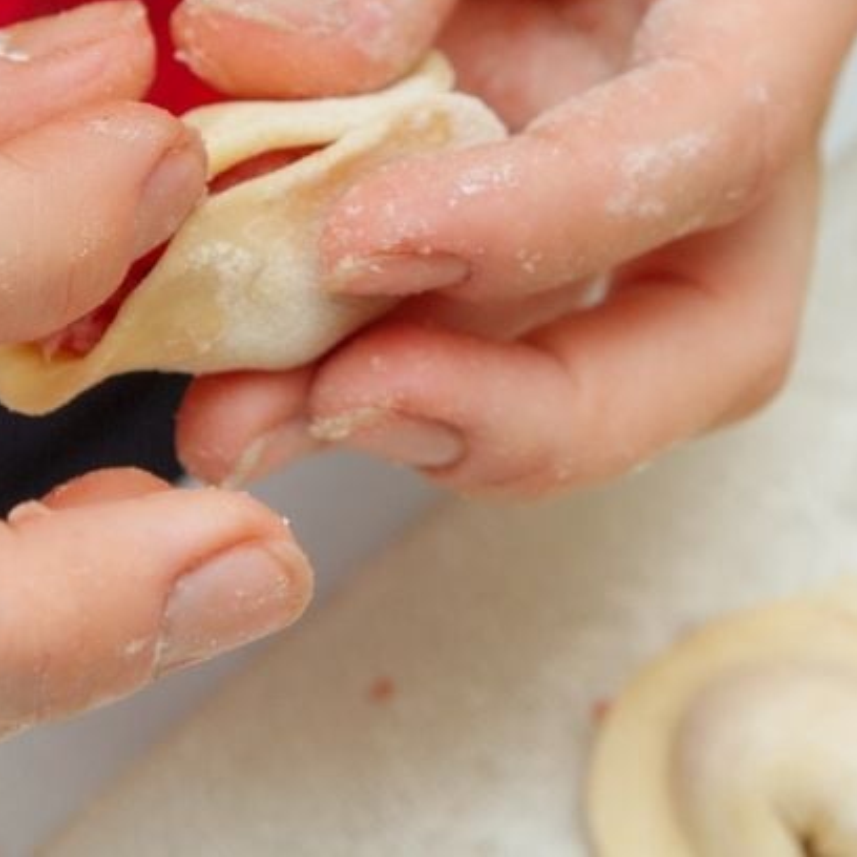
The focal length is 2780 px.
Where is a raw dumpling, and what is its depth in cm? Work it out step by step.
Pixel: (251, 244)
Endpoints: (24, 412), (452, 80)
Size in the image = √((452 − 24)² + (412 − 80)²) = 542 px
Physical size ≈ 4.9 cm
Depth = focal length × physical size ÷ size in the image = 2780 × 4.9 ÷ 542 = 25.1 cm
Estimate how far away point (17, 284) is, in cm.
22.0
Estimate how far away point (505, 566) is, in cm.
33.3
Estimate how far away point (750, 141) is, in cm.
26.8
